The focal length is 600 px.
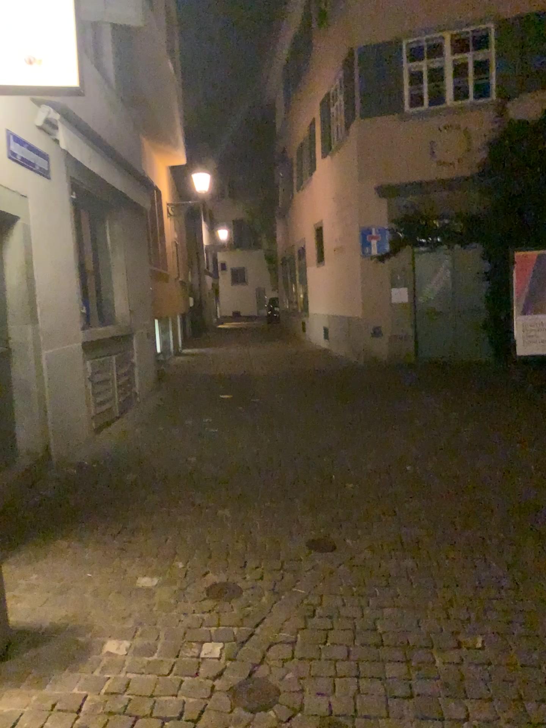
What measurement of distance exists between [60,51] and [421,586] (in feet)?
11.9

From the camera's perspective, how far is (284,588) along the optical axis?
3.09 meters

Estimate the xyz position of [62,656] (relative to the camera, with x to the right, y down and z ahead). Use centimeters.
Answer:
(-87, 124, 250)

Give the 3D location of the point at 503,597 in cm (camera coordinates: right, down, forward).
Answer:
(115, 119, 299)

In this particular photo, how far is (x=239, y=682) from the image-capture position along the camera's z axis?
235cm

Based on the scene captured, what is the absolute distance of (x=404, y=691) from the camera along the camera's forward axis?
2.30 metres

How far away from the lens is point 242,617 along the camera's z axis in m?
2.81

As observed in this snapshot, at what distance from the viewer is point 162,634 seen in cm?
267

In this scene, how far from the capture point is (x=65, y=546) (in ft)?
11.6

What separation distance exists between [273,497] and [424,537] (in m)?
1.17

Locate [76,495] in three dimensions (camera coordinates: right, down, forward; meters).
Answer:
(-1.43, 1.02, 4.42)

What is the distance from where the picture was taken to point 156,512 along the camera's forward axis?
4.11 m

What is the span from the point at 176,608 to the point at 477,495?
2537mm

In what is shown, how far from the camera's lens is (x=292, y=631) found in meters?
2.70

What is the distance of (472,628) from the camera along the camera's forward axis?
2.71 m
